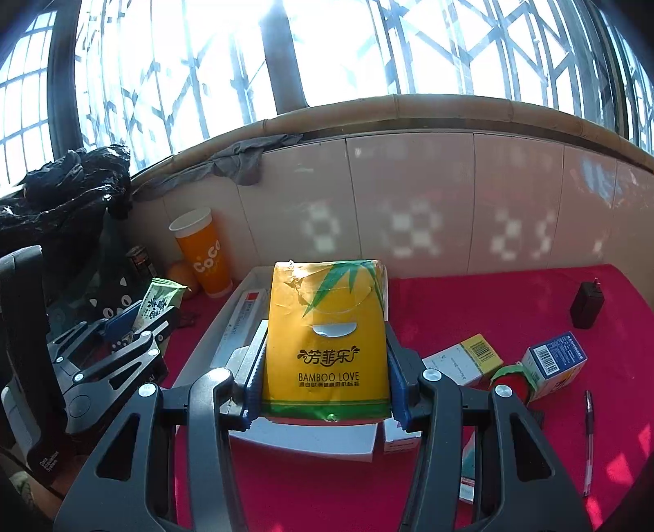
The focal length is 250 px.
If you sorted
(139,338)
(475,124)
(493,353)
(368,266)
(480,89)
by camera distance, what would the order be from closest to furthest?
(368,266) → (139,338) → (493,353) → (475,124) → (480,89)

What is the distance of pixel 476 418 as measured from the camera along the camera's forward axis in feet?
0.201

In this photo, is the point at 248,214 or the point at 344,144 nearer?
the point at 344,144

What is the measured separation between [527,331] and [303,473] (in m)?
0.351

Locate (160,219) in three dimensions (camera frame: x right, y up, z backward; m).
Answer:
(-0.372, 0.108, -0.479)

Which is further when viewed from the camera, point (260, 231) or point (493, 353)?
point (260, 231)

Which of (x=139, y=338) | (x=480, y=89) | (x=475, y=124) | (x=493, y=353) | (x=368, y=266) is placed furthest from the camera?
(x=480, y=89)

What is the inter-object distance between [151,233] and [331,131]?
0.474m

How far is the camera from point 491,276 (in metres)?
0.394

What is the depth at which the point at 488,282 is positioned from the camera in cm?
38.0

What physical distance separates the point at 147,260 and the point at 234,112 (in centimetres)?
41.2

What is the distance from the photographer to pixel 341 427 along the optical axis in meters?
0.234

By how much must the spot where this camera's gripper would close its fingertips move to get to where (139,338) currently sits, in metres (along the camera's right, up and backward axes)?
(-0.127, -0.012, -0.005)

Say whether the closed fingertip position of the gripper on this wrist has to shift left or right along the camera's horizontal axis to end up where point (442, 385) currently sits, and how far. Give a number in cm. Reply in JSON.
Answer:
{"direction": "right", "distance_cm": 3.8}

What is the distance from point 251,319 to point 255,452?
0.198 metres

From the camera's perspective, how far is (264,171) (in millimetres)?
386

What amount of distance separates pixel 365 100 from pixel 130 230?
621 mm

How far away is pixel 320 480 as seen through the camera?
18.7cm

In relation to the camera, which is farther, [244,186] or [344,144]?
[244,186]

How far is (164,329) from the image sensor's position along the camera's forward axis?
0.158m

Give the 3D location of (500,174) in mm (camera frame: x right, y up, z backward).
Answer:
(283, 149, -310)

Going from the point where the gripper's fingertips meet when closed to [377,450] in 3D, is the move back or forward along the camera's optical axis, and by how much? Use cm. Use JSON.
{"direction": "forward", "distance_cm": 7.6}

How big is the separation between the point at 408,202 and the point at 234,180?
0.287 m

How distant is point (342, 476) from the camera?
0.187 metres

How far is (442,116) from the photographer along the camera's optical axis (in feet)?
1.036

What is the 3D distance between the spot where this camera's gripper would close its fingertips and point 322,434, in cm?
17.6

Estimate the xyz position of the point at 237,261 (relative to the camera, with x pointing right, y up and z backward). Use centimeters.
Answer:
(-17.7, 1.2, -49.9)
